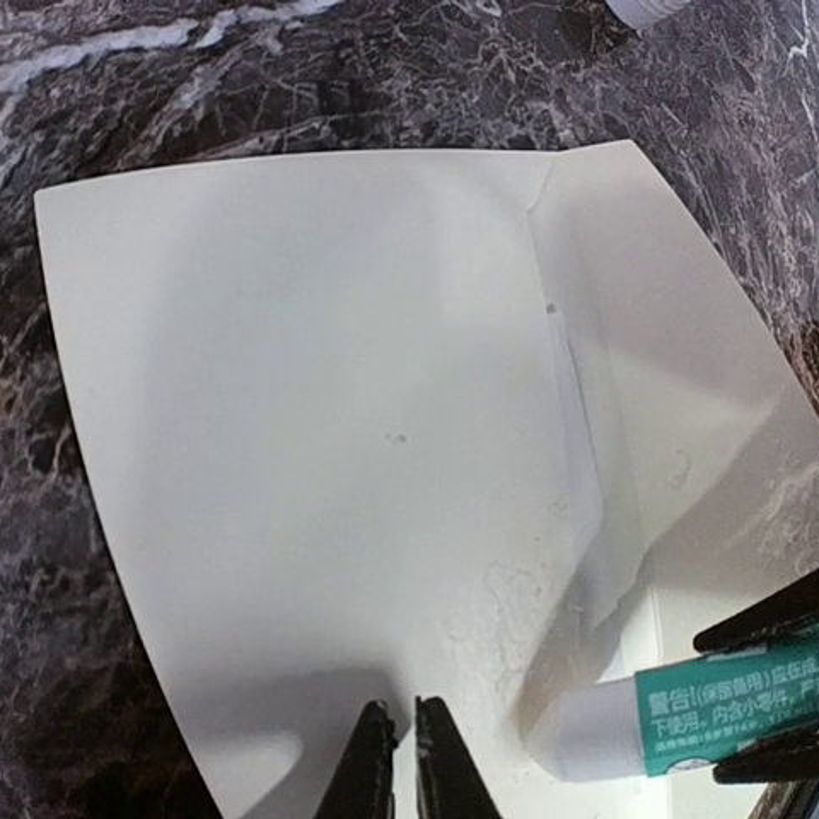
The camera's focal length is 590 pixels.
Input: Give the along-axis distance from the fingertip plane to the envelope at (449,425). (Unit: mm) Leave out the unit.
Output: 33
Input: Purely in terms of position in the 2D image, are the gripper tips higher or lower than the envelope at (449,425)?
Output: lower
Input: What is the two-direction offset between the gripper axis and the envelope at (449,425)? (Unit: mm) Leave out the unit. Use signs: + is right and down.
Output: 8, -42
